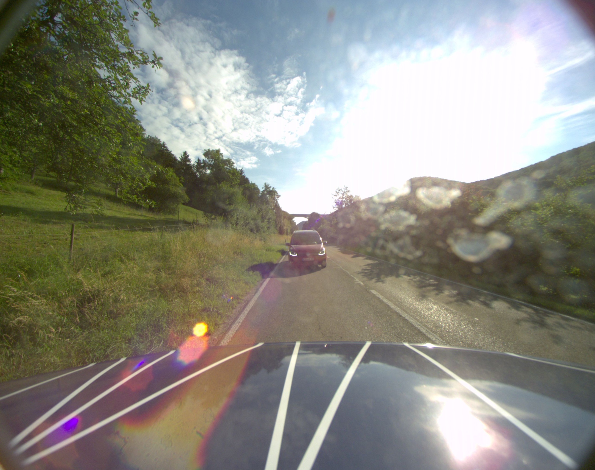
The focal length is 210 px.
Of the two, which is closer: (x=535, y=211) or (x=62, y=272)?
(x=62, y=272)

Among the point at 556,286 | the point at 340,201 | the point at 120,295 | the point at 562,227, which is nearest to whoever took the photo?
the point at 120,295

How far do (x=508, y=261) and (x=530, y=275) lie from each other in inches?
31.6

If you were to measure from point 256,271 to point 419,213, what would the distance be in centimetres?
1074

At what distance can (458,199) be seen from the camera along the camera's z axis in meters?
12.3

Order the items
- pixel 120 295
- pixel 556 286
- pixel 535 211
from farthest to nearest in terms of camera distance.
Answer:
pixel 535 211, pixel 556 286, pixel 120 295

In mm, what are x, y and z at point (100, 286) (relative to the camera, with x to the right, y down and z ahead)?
(-4362, 1080, 4590)

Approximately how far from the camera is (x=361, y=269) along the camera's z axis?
961 centimetres

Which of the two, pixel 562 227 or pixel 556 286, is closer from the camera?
pixel 556 286

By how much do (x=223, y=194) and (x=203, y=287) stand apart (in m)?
15.3

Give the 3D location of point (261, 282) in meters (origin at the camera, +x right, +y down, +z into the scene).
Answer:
(-1.35, 1.64, 7.63)

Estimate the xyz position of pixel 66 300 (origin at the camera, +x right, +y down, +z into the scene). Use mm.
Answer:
(-4266, 1150, 3833)

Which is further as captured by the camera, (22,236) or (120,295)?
(22,236)

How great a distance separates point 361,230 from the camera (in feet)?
91.2

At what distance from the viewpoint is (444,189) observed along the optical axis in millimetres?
12611

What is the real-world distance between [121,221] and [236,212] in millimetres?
8470

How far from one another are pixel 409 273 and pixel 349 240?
2940 centimetres

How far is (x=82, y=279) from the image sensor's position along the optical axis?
4.76 meters

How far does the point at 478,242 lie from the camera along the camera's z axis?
9.69 meters

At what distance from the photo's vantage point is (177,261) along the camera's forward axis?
290 inches

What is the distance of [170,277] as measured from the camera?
21.7 ft

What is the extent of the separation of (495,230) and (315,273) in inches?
357

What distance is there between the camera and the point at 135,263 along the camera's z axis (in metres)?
6.66
